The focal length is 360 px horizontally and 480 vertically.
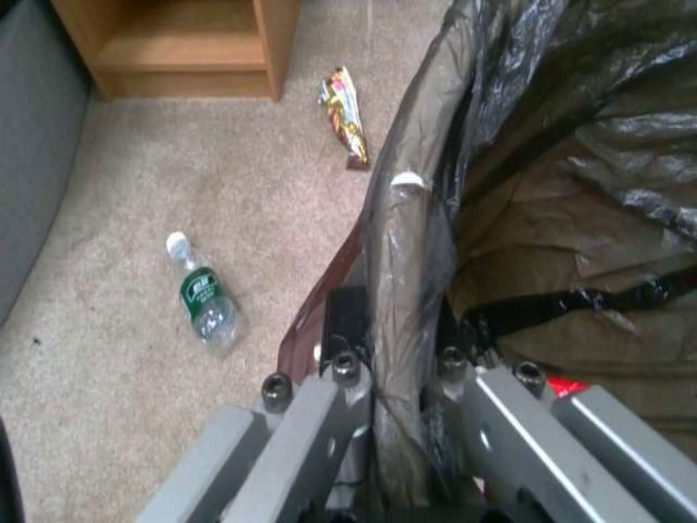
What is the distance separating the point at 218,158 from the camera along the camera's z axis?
723 millimetres

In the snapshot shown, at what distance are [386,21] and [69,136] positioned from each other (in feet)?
2.39

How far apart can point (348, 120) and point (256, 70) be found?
227 millimetres

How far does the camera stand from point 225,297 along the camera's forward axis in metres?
0.54

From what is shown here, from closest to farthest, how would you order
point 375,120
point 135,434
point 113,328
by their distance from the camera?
point 135,434, point 113,328, point 375,120

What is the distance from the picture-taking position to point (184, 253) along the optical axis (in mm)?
618

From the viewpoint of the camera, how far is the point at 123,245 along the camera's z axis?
64.9 centimetres

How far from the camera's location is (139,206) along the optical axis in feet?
2.24

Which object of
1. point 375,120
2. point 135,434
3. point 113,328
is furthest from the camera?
point 375,120

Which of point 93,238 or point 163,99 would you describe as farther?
point 163,99

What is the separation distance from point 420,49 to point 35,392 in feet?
2.88

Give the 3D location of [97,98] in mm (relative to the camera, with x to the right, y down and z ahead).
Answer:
(-569, -295, 811)

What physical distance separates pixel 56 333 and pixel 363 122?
61.0 cm

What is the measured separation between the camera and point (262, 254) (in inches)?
24.33

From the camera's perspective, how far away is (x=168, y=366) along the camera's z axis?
0.55 m

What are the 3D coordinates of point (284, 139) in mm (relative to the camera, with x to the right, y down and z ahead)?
(-128, -200, 734)

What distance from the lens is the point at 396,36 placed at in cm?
85.8

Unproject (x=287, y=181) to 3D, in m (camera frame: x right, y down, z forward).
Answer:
(-0.112, -0.125, 0.684)

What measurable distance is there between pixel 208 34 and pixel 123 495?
697 millimetres

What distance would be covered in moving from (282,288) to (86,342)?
0.32 m

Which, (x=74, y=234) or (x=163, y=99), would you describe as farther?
(x=163, y=99)

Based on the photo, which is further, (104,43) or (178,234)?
(104,43)

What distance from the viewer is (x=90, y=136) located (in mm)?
762
